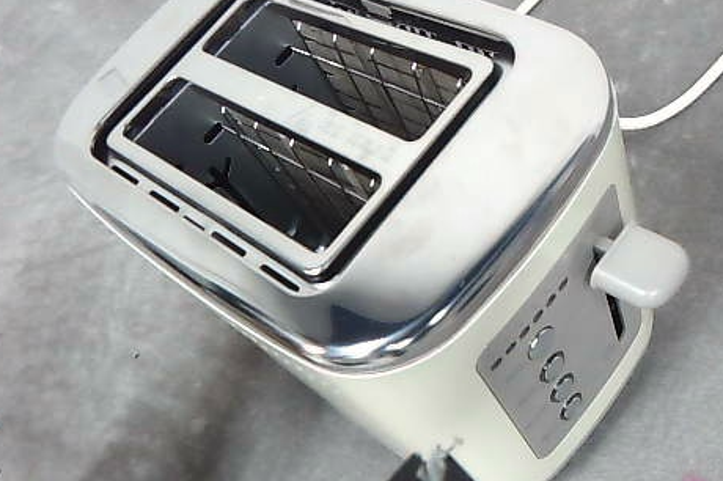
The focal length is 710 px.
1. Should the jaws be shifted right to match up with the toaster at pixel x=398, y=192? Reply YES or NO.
NO
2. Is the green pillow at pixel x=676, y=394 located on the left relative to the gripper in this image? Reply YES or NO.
No green pillow in view, so I can't say.
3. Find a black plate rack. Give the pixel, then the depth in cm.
I don't see the black plate rack anywhere in the frame.
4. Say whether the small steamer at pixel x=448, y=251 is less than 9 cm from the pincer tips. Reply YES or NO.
No small steamer in view, so I can't say.
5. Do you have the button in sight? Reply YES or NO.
YES
